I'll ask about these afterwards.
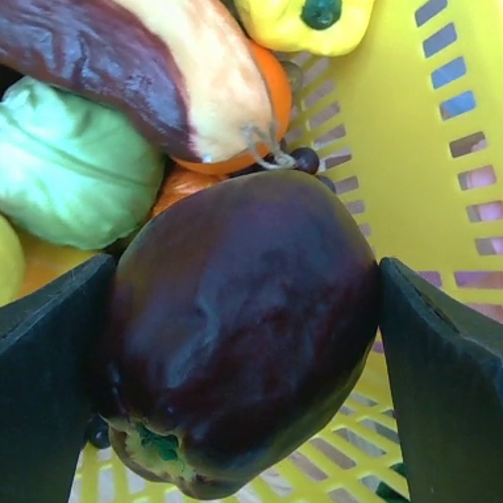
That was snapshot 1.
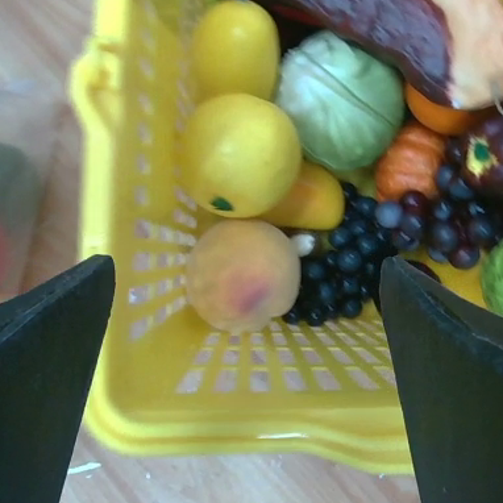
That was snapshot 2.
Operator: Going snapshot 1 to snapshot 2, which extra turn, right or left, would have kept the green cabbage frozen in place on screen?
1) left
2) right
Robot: 2
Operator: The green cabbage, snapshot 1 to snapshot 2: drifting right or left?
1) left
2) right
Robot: 2
